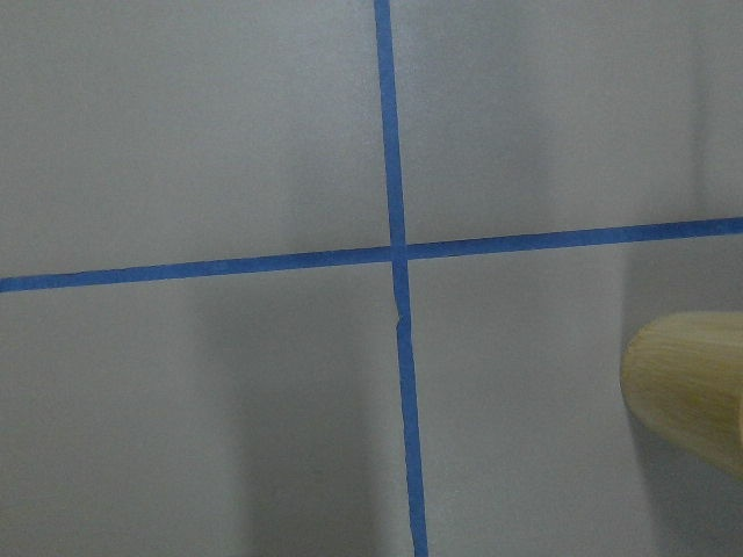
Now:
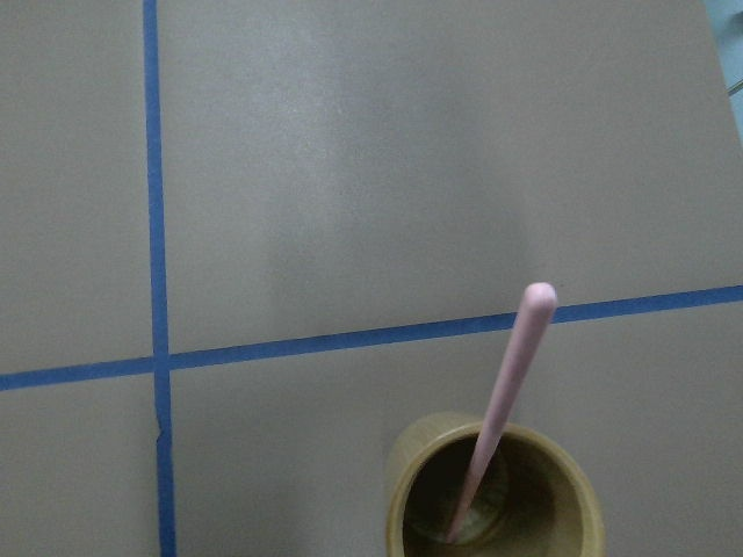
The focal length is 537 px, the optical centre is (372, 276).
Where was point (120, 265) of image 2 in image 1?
[355, 156]
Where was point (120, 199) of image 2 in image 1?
[352, 89]
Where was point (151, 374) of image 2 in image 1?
[389, 262]
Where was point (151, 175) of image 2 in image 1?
[382, 65]
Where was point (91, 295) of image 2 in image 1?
[328, 185]
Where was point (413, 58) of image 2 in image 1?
out of view
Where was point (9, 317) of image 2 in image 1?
[251, 205]
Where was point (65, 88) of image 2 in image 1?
out of view
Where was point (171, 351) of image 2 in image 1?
[407, 241]
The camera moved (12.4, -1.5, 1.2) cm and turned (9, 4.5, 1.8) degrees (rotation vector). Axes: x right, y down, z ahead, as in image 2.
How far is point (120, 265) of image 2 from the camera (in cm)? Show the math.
Same point in image 1: (355, 156)
Lens distortion: small
Corrected for the turn = (355, 156) rotated by (-9, -4.5, -1.8) degrees = (311, 243)
Disparity in x = 311 - 120 = 191 px
Pixels from centre = 311 - 372 = -61 px
Depth = (focal length · move right - pixels from centre · move ahead) / disparity = (537 · 12.4 - (-61) · 1.2) / 191 = (6658.8 - (-73.2)) / 191 = 6732 / 191 = 35.2 cm
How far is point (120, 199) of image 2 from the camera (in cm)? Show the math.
Same point in image 1: (352, 89)
Lens distortion: small
Corrected for the turn = (352, 89) rotated by (-9, -4.5, -1.8) degrees = (307, 180)
Disparity in x = 307 - 120 = 187 px
Pixels from centre = 307 - 372 = -65 px
Depth = (focal length · move right - pixels from centre · move ahead) / disparity = (537 · 12.4 - (-65) · 1.2) / 187 = (6658.8 - (-78)) / 187 = 6736.8 / 187 = 36.0 cm
